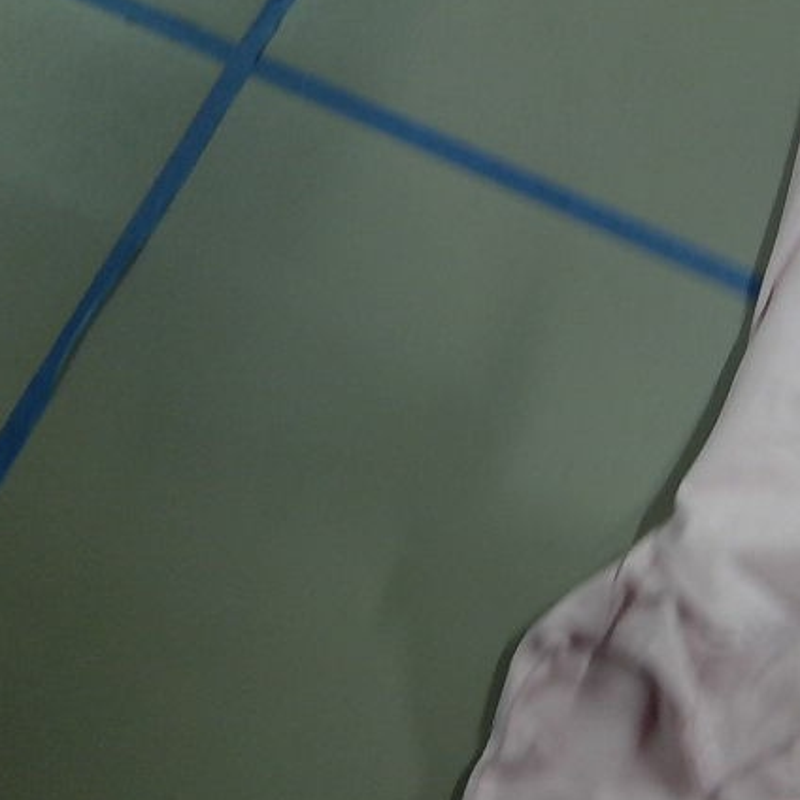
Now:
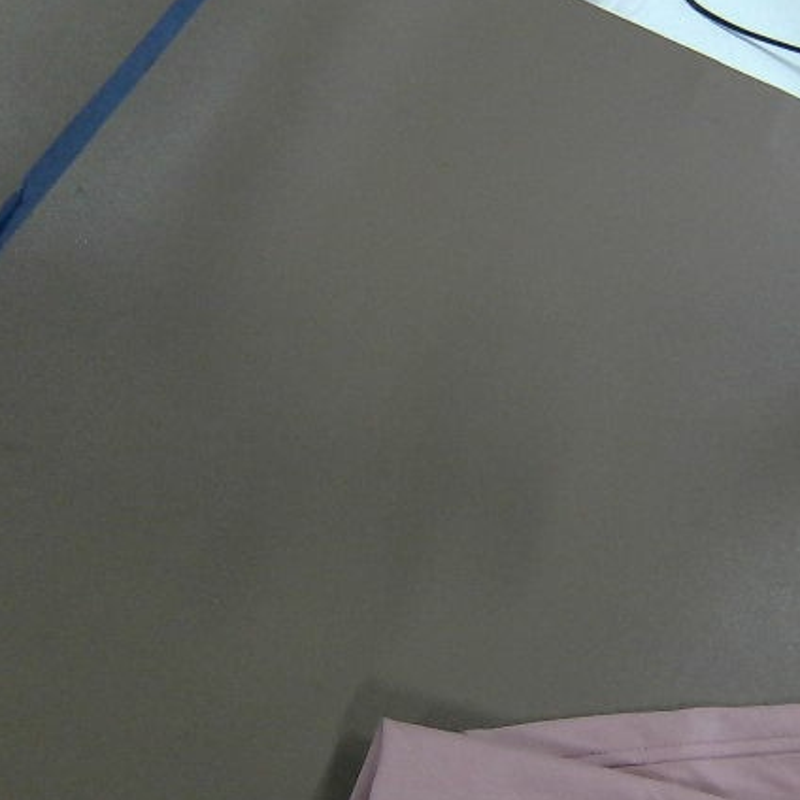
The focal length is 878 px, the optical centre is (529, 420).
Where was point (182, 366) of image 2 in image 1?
out of view
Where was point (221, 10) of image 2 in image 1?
out of view
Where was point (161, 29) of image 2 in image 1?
out of view
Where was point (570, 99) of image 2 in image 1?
out of view
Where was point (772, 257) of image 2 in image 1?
out of view
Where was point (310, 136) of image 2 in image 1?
out of view
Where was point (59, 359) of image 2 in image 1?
out of view
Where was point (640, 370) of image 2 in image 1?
out of view
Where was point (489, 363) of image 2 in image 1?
out of view
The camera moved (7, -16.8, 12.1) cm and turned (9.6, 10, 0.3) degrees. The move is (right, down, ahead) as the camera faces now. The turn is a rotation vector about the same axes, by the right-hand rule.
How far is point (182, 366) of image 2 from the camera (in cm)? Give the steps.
In image 1: out of view, so can't triangulate
Depth ≈ 29.0 cm
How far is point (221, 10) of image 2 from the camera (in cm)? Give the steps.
In image 1: out of view, so can't triangulate
Depth ≈ 35.1 cm
